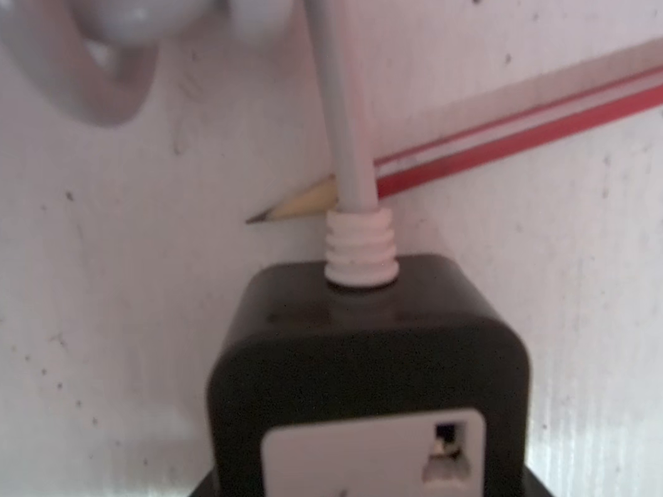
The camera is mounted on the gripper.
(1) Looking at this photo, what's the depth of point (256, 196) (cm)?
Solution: Around 8.7 cm
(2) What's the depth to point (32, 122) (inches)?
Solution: Around 3.3 in
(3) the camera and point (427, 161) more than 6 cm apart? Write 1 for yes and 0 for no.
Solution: 1
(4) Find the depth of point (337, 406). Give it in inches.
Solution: Around 2.4 in
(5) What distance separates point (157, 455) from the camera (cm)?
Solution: Around 10.0 cm
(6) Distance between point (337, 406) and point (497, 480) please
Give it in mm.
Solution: Around 30 mm
